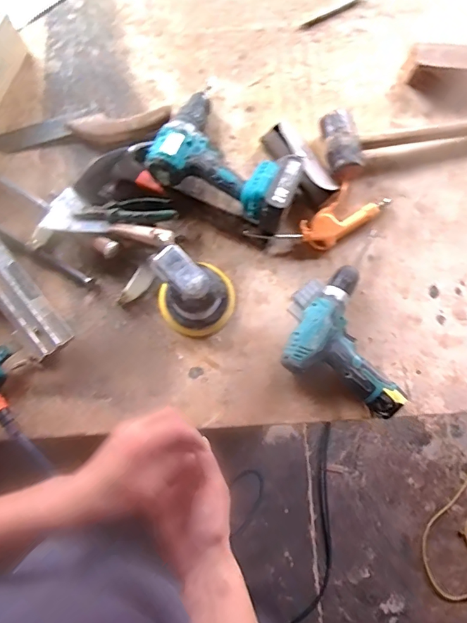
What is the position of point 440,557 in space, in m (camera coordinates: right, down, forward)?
(0.645, 0.765, 1.396)

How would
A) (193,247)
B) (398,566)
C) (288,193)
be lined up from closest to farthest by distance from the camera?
1. (288,193)
2. (193,247)
3. (398,566)

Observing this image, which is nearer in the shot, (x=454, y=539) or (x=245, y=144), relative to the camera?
(x=245, y=144)

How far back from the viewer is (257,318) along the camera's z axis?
70.9 centimetres

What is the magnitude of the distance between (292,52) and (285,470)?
1.13 metres

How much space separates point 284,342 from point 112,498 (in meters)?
0.36

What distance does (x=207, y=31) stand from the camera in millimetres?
827

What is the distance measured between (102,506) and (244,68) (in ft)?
2.46

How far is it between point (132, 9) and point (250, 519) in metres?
1.29

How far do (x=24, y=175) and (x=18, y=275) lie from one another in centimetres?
19.5

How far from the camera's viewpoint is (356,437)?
4.859 feet

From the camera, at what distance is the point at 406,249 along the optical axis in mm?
742

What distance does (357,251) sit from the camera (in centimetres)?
73.2

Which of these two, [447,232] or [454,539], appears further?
[454,539]

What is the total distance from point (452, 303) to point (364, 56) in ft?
1.61

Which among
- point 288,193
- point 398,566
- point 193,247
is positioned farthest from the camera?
point 398,566

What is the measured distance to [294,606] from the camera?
4.406 feet

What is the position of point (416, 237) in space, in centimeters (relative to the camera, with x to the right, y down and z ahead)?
(30.9, -12.6, 74.9)

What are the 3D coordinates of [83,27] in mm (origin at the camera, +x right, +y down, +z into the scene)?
(-281, -533, 822)

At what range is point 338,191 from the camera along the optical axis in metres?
0.73

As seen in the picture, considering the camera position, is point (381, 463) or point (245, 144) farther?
point (381, 463)

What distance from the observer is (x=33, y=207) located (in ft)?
2.45

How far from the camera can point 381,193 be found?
0.77 m
